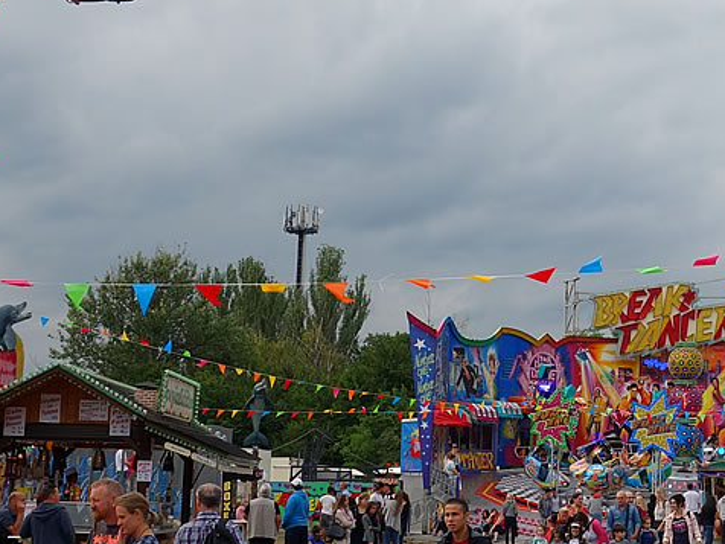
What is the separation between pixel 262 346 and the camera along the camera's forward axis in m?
52.2

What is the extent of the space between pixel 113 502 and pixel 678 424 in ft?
101

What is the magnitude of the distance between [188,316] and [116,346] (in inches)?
114

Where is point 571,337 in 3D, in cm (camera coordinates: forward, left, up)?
(3772, -657, -206)

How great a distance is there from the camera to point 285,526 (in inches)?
810

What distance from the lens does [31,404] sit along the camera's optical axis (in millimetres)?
17351

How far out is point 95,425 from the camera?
17.2 meters

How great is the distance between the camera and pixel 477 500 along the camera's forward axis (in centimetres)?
3665

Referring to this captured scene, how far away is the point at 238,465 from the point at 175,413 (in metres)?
1.48

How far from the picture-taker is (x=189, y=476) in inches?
769

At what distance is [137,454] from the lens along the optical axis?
18050 millimetres

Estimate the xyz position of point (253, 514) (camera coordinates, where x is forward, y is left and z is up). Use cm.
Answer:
(1870, 159, -366)

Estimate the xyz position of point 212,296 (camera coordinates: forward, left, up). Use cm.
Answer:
(2386, 276, -49)

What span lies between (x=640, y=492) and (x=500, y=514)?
17.8 ft

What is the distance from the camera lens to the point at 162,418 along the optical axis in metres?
17.0

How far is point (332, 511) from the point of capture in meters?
23.0

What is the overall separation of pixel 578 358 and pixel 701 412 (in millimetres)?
4186

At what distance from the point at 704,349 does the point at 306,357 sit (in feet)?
73.0
